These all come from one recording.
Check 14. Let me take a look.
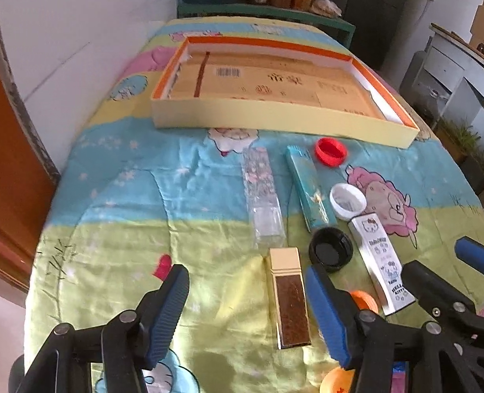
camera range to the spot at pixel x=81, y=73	0.205 m.
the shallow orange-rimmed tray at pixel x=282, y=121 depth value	0.222 m.
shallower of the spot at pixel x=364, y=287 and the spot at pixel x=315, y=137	The spot at pixel x=364, y=287.
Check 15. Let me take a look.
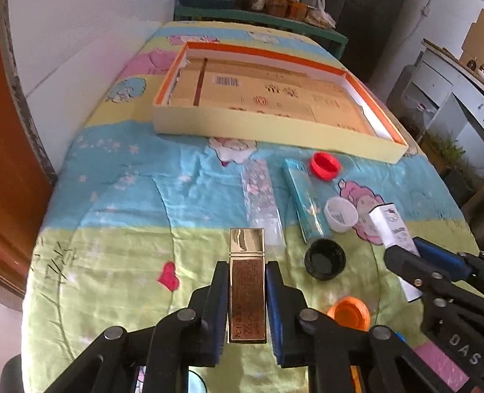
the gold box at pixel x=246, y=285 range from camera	0.102 m.
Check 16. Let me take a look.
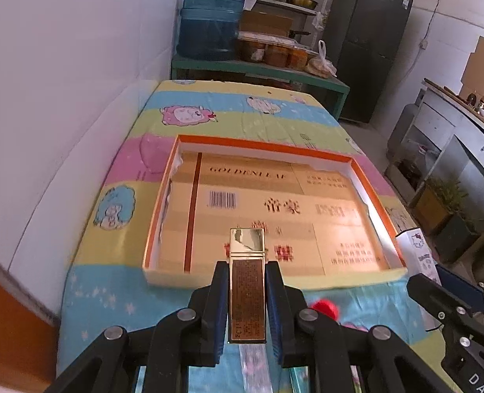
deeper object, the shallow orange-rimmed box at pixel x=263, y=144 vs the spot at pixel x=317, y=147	The spot at pixel x=317, y=147.
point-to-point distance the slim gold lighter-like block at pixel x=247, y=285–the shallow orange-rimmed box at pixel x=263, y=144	0.291 m.
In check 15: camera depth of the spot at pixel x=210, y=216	0.176 m.
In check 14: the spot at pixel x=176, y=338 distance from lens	0.115 m.
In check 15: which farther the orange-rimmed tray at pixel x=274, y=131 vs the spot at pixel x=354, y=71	The spot at pixel x=354, y=71.
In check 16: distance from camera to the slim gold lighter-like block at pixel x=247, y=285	0.107 m.
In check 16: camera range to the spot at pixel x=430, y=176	1.081 m.
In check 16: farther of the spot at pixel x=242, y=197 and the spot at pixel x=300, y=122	The spot at pixel x=300, y=122.
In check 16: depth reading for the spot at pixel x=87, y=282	0.191 m.
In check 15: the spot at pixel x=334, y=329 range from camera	0.064 m.
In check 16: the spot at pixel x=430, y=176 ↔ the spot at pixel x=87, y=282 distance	1.546 m.
